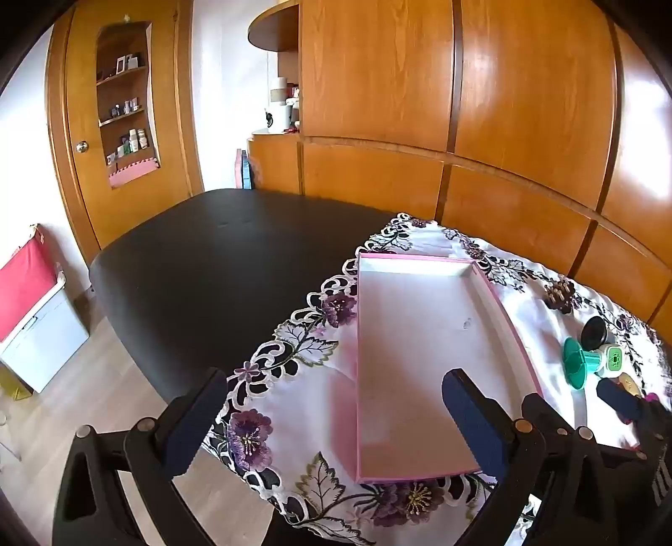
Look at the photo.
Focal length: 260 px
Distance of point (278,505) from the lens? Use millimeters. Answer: 166 millimeters
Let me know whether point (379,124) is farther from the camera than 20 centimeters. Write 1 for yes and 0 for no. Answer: 1
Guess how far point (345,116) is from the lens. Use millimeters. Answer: 522 millimeters
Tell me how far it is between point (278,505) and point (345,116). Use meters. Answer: 0.716 meters
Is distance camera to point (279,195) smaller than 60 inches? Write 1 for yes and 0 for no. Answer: 1
